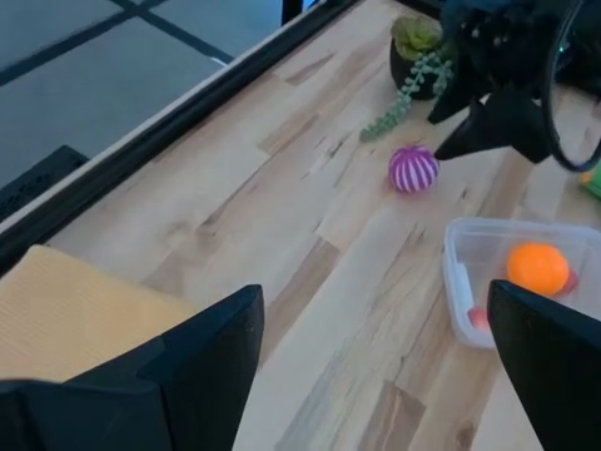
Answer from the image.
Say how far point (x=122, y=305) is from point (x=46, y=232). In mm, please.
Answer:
Around 121 millimeters.
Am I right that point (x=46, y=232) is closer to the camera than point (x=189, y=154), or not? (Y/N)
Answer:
Y.
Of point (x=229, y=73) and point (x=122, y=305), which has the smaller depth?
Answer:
Point (x=122, y=305).
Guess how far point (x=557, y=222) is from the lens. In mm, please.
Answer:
Around 443 millimeters.
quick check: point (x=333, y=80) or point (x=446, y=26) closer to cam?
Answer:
Point (x=446, y=26).
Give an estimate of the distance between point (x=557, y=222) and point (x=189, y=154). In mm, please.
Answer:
Around 424 millimeters.
